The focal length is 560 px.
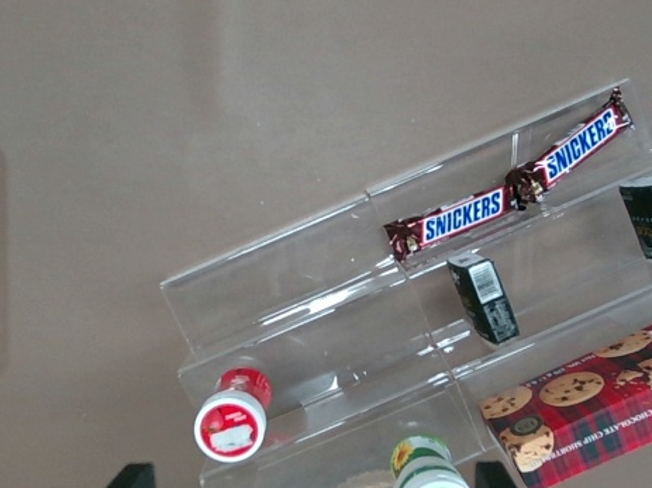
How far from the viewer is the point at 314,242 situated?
1.881 ft

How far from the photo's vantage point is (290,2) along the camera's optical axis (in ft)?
1.83

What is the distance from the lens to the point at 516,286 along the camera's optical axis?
0.58 m

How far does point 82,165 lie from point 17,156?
61 millimetres

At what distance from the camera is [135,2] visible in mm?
562

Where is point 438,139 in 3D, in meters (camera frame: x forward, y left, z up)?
(0.570, -0.115, 0.106)

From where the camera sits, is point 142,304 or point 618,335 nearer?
point 618,335

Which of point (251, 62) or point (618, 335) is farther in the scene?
point (251, 62)

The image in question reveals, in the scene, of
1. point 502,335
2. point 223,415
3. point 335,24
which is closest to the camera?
point 223,415

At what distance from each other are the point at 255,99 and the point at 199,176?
0.10 meters

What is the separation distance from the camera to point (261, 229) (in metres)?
0.57

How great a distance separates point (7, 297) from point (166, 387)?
0.18m

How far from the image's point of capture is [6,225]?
0.58 meters

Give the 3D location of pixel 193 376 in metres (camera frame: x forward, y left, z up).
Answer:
(0.542, 0.128, -0.129)

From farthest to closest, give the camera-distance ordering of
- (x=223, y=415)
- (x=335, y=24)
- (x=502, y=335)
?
(x=335, y=24) → (x=502, y=335) → (x=223, y=415)

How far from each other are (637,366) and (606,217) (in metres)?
0.24

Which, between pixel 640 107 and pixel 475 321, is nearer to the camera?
pixel 475 321

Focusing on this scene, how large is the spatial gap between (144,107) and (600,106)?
0.46 m

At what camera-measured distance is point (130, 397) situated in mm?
587

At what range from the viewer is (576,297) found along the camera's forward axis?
576mm

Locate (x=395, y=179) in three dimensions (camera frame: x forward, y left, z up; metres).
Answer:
(0.571, -0.070, 0.066)

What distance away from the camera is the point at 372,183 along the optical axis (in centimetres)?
57.2

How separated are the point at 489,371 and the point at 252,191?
28.8 cm
